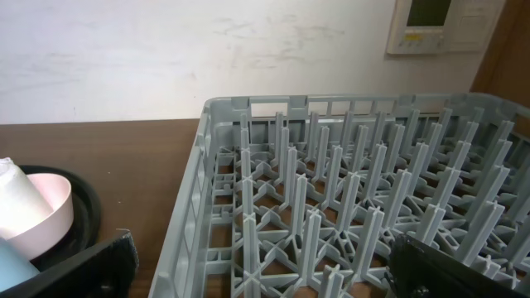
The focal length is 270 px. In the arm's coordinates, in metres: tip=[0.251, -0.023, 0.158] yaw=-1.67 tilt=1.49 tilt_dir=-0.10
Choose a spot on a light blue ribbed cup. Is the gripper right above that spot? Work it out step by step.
Light blue ribbed cup: at (17, 269)
Where the gripper would land: below the image
Gap right in the image ≈ -0.231 m
Gap up in the image ≈ 0.098 m
Image right, in the arm's axes = (cos(yaw), sin(yaw)) = (cos(-1.67), sin(-1.67)) = (-0.099, -0.995)
Image up, in the arm's axes = (-sin(yaw), cos(yaw)) = (0.995, -0.099)
Move = gap right × image right + gap up × image up = -0.231 × (-0.099, -0.995) + 0.098 × (0.995, -0.099) = (0.120, 0.220) m
Target = tip + move = (0.251, -0.023) + (0.120, 0.220) = (0.371, 0.197) m
Length of the move = √(0.120² + 0.220²) = 0.251 m
Lined up (within 0.02 m)? 0.251 ≥ 0.02, so no
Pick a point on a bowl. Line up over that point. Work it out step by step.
Bowl: at (36, 240)
Where the gripper would land: below the image
Gap right in the image ≈ -0.227 m
Gap up in the image ≈ 0.121 m
Image right, in the arm's axes = (cos(yaw), sin(yaw)) = (cos(-1.67), sin(-1.67)) = (-0.099, -0.995)
Image up, in the arm's axes = (-sin(yaw), cos(yaw)) = (0.995, -0.099)
Move = gap right × image right + gap up × image up = -0.227 × (-0.099, -0.995) + 0.121 × (0.995, -0.099) = (0.143, 0.214) m
Target = tip + move = (0.251, -0.023) + (0.143, 0.214) = (0.394, 0.191) m
Length of the move = √(0.143² + 0.214²) = 0.257 m
Lined up already (within 0.02 m)? 0.257 ≥ 0.02, so no
